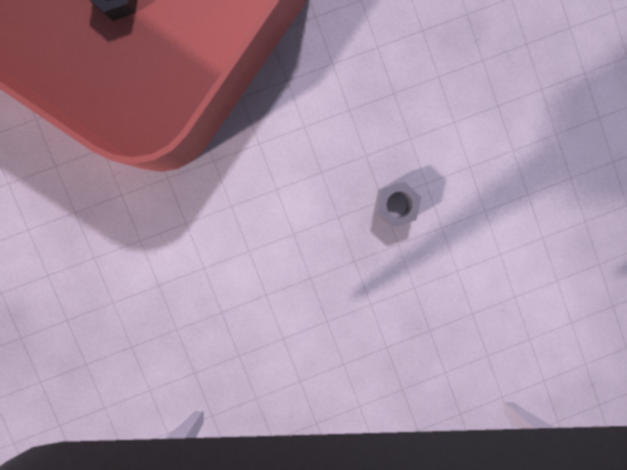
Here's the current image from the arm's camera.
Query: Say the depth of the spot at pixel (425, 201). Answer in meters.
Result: 0.186
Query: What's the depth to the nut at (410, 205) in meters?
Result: 0.180
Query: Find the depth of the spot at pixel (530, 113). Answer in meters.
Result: 0.186
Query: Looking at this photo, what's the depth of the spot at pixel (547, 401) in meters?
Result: 0.194
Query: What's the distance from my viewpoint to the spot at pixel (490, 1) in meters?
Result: 0.183
